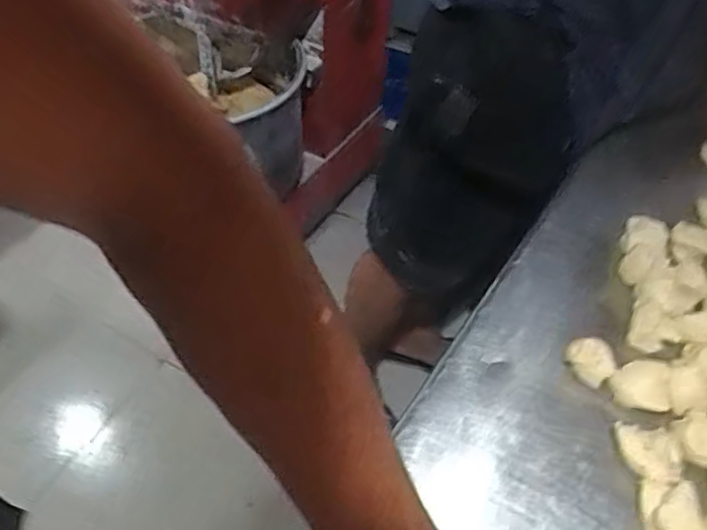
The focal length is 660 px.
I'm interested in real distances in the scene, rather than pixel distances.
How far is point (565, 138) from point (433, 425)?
335 mm

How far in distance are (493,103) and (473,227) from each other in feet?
0.625

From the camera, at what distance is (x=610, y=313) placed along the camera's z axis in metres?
0.477

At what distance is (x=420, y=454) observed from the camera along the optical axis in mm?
405

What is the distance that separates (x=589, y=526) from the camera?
382 mm

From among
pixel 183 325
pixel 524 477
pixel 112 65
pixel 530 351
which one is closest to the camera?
pixel 112 65

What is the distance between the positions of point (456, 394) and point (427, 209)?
1.303ft

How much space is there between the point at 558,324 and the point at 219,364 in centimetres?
28.6

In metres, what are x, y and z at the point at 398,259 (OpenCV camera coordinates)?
(0.062, -0.008, 0.907)

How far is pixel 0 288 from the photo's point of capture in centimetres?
147.6

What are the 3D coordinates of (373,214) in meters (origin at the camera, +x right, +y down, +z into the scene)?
(0.026, -0.068, 0.871)

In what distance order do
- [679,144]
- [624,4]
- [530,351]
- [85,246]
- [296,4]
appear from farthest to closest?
[85,246] → [296,4] → [679,144] → [624,4] → [530,351]

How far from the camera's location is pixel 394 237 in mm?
879

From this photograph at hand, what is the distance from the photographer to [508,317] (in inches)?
18.85

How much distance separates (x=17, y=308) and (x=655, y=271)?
1393 mm

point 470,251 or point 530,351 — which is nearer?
point 530,351

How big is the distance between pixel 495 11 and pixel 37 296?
4.123 feet

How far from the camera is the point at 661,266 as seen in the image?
49.9 cm

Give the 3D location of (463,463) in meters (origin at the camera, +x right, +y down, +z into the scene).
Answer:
(0.068, 0.121, 0.404)

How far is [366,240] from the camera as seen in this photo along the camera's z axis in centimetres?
91.8

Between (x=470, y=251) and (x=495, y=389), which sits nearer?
(x=495, y=389)

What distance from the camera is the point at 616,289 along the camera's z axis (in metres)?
0.488

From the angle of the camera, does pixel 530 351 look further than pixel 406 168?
No
